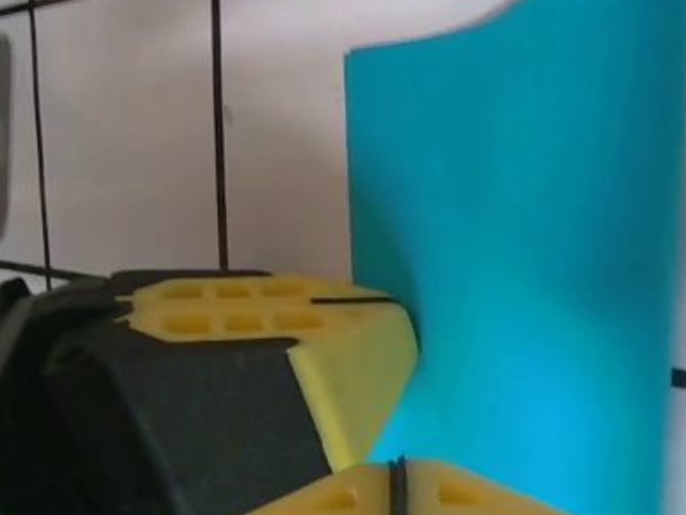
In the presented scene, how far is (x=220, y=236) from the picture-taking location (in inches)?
8.46

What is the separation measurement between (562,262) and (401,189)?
0.156 feet

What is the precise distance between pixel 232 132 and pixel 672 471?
0.14 metres

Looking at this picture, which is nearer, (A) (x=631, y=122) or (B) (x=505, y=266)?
(A) (x=631, y=122)

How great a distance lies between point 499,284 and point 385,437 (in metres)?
0.06

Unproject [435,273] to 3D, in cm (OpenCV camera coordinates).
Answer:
(2.2, 0.4, 16.8)

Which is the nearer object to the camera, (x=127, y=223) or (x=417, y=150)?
(x=417, y=150)

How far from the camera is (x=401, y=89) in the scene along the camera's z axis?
0.17 m

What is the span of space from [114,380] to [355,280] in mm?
70

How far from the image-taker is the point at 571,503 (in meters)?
0.14

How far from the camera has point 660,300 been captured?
131mm

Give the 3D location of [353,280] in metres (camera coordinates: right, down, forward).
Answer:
(0.003, 0.006, 0.184)

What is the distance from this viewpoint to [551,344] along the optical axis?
0.14 meters

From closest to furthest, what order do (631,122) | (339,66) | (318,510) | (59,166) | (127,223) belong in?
1. (318,510)
2. (631,122)
3. (339,66)
4. (127,223)
5. (59,166)

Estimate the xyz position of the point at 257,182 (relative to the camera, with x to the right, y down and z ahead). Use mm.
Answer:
(-24, -21, 202)

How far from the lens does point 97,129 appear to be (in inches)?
9.75

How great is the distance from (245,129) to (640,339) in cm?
12.2

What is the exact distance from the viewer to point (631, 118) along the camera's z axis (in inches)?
4.94

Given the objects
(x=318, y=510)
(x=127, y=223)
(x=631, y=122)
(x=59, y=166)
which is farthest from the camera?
(x=59, y=166)

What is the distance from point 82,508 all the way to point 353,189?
0.309ft

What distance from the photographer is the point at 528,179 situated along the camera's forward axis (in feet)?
0.47

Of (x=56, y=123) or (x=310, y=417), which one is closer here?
(x=310, y=417)

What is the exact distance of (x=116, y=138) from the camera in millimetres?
241
